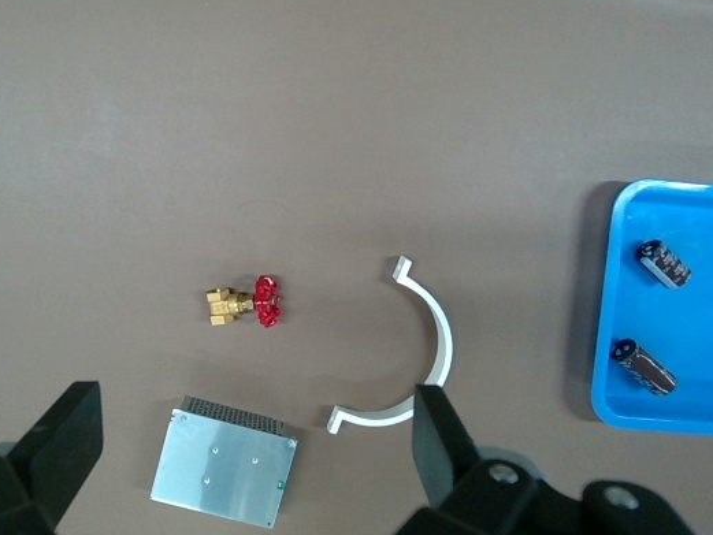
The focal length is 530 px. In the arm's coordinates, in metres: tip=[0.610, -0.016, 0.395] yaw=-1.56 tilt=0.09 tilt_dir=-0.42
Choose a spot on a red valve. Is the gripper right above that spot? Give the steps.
Red valve: at (266, 298)
Going straight down, the gripper lands at: (268, 267)
Offset right in the picture ≈ -0.002 m
Offset up in the picture ≈ -0.026 m
Picture right, in the arm's axes = (cos(yaw), sin(yaw)) = (cos(-1.56), sin(-1.56)) = (0.011, -1.000)
Picture up, in the arm's axes = (-sin(yaw), cos(yaw)) = (1.000, 0.011)
Move = offset right × picture right + offset up × picture up = -0.002 × (0.011, -1.000) + (-0.026) × (1.000, 0.011) = (-0.026, 0.002) m
Target = tip + move = (0.610, -0.016) + (-0.026, 0.002) = (0.584, -0.014) m
Distance to move = √((-0.026)² + 0.002²) = 0.026 m
Lined up (within 0.02 m)? 0.026 ≥ 0.02, so no
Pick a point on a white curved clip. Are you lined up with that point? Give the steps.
White curved clip: at (400, 412)
Going straight down, the gripper lands at: (268, 267)
Offset right in the picture ≈ 0.135 m
Offset up in the picture ≈ -0.153 m
Picture right, in the arm's axes = (cos(yaw), sin(yaw)) = (cos(-1.56), sin(-1.56)) = (0.011, -1.000)
Picture up, in the arm's axes = (-sin(yaw), cos(yaw)) = (1.000, 0.011)
Move = offset right × picture right + offset up × picture up = 0.135 × (0.011, -1.000) + (-0.153) × (1.000, 0.011) = (-0.152, -0.137) m
Target = tip + move = (0.610, -0.016) + (-0.152, -0.137) = (0.458, -0.153) m
Distance to move = √((-0.152)² + (-0.137)²) = 0.205 m
Lined up (within 0.02 m)? 0.205 ≥ 0.02, so no
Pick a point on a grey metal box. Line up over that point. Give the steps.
Grey metal box: at (226, 456)
Going straight down, the gripper lands at: (268, 267)
Offset right in the picture ≈ -0.045 m
Offset up in the picture ≈ -0.187 m
Picture right, in the arm's axes = (cos(yaw), sin(yaw)) = (cos(-1.56), sin(-1.56)) = (0.011, -1.000)
Picture up, in the arm's axes = (-sin(yaw), cos(yaw)) = (1.000, 0.011)
Move = offset right × picture right + offset up × picture up = -0.045 × (0.011, -1.000) + (-0.187) × (1.000, 0.011) = (-0.187, 0.043) m
Target = tip + move = (0.610, -0.016) + (-0.187, 0.043) = (0.423, 0.027) m
Distance to move = √((-0.187)² + 0.043²) = 0.192 m
Lined up to begin with (within 0.02 m)? 0.192 ≥ 0.02, so no
